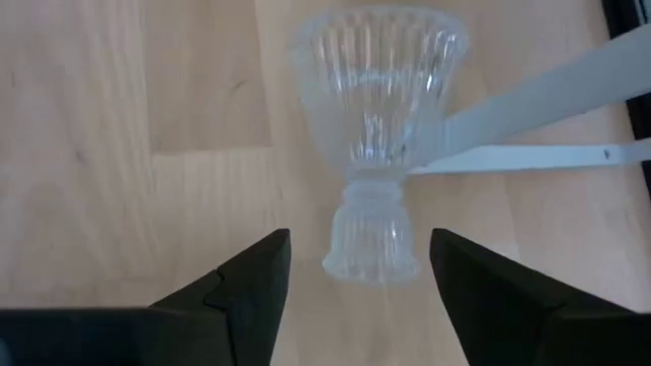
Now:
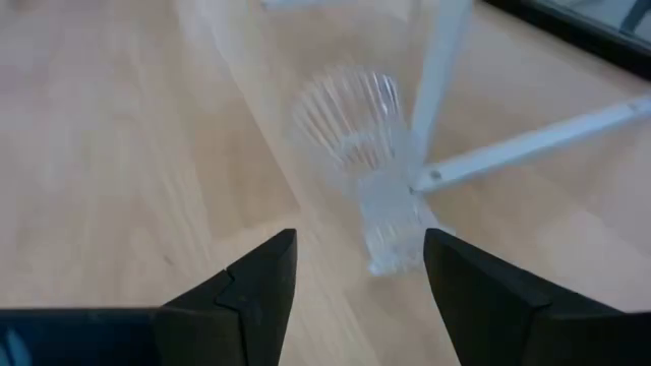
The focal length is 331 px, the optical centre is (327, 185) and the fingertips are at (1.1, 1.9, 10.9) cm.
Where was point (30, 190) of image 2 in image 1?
out of view
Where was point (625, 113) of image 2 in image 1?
[599, 158]
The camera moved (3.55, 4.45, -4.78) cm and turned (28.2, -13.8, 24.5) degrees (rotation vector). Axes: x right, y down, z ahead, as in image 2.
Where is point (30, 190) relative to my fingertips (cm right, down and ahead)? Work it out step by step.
In image 1: out of view, so can't triangulate
Depth by eye ≈ 20.3 cm
Right of the camera ≈ -18.5 cm
Down from the camera ≈ 0.3 cm
Offset = (right, down, depth) - fingertips = (-18.5, 0.3, 20.3) - (1.1, 1.9, 10.9) = (-19.6, -1.6, 9.4) cm
Would the fingertips close on that exact spot? no
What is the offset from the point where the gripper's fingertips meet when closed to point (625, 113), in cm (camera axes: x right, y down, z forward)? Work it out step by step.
In image 1: (599, 158)
Lens distortion: small
With the camera's turn undone = (599, 158) rotated by (-28.2, 13.8, -24.5) degrees = (751, 172)
Parallax in x = 751 - 625 = 126 px
Pixels from centre = 751 - 327 = 424 px
Depth = (focal length × move right - pixels from centre × move ahead) / parallax = (331 × 3.55 - 424 × (-4.78)) / 126 = (1175.05 - (-2026.72)) / 126 = 3201.77 / 126 = 25.4 cm
Right of the camera ≈ 23.1 cm
Down from the camera ≈ -5.6 cm
Offset = (right, down, depth) - fingertips = (23.1, -5.6, 25.4) - (1.1, 1.9, 10.9) = (22.0, -7.5, 14.5) cm
Would the fingertips close on that exact spot? no
